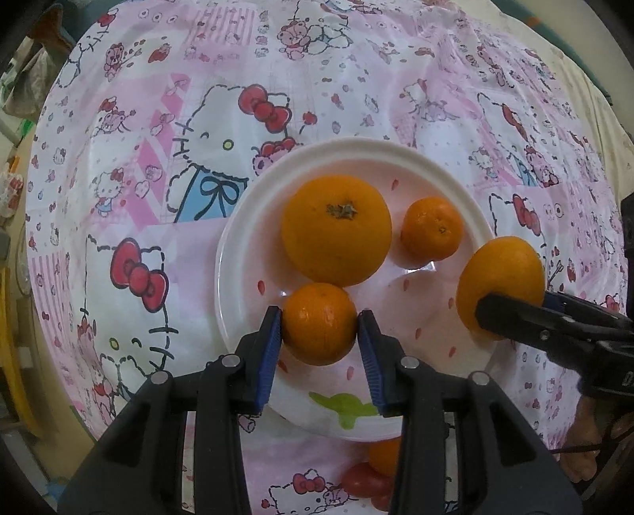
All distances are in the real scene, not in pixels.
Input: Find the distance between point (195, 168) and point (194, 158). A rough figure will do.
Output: 1 cm.
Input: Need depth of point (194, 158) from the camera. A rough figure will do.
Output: 15 cm.
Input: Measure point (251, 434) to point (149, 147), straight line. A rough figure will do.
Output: 21 cm.
